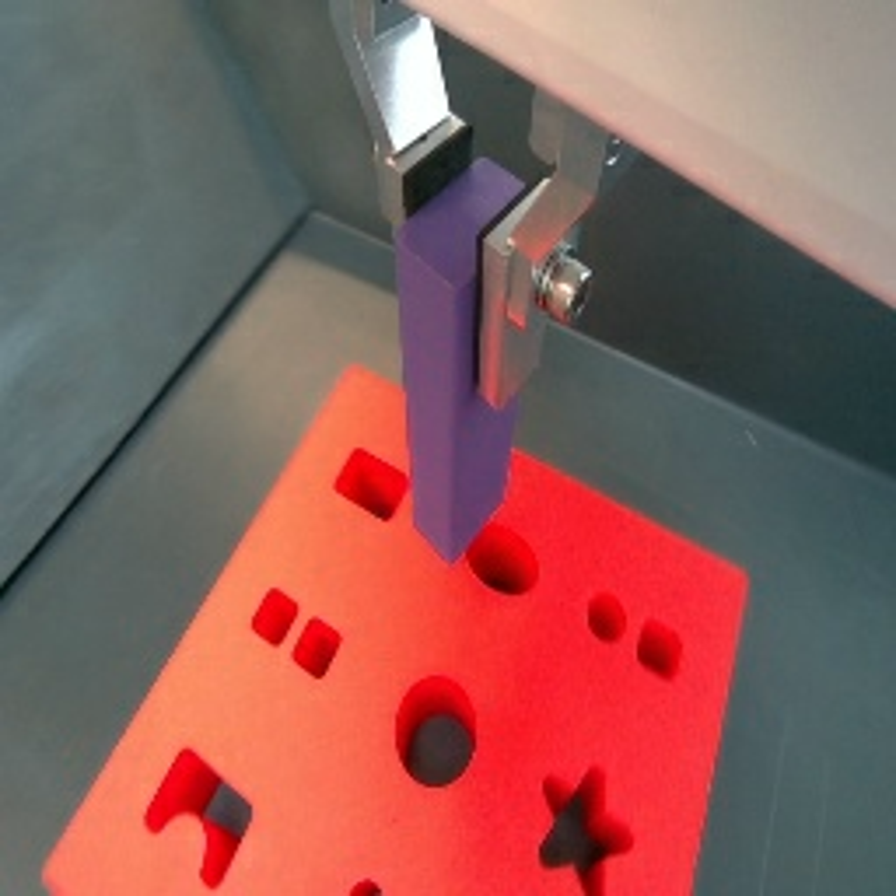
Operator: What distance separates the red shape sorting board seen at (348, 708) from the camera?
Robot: 23.9 cm.
